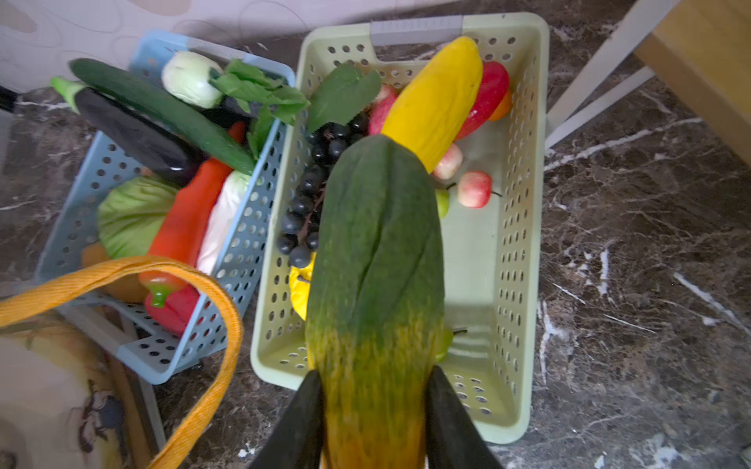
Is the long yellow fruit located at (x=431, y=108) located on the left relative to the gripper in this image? no
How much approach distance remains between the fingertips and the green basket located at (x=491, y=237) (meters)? Around 0.170 meters forward.
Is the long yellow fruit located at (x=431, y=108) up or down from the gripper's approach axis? Move the gripper up.
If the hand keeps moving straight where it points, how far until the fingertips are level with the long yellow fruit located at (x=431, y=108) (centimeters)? Approximately 13.5 centimeters.
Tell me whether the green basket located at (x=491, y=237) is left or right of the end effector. I'm going with right.
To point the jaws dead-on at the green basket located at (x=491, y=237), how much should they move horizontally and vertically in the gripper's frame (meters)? It's 0.119 meters right and 0.035 meters down.
